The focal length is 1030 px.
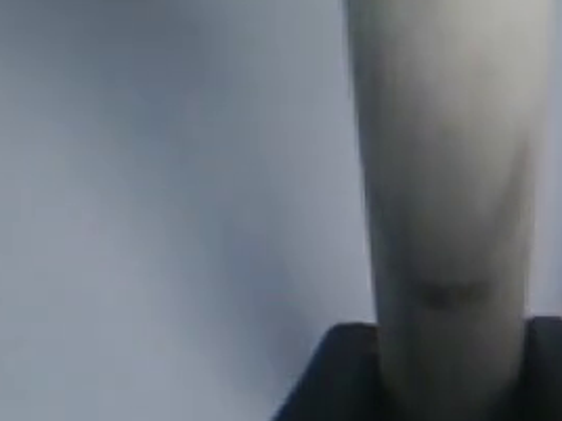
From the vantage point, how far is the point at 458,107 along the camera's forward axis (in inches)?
2.91

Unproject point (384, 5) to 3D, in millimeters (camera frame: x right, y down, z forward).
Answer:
(7, -14, 70)

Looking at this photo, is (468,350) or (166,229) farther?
(166,229)

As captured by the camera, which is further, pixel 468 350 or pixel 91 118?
pixel 91 118

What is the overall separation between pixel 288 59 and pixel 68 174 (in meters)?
0.05

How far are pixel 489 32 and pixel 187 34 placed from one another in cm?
10.2

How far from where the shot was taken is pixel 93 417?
0.20 m

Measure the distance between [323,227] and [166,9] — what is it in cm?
4.3

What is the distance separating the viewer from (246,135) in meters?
0.17

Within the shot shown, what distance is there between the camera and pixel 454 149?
0.08 metres

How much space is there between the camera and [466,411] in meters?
0.10

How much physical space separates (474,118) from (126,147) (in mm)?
111

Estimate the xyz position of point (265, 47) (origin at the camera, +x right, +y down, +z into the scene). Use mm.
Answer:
(-3, -26, 162)

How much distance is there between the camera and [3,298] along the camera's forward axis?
0.20 metres

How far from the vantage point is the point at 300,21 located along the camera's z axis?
159 millimetres

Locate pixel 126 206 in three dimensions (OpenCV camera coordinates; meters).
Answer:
(-0.026, -0.001, 0.183)

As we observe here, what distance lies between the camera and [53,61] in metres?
0.18

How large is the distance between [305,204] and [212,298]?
2.6cm

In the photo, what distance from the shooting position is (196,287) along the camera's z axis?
0.18 metres

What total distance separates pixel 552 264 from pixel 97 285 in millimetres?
81
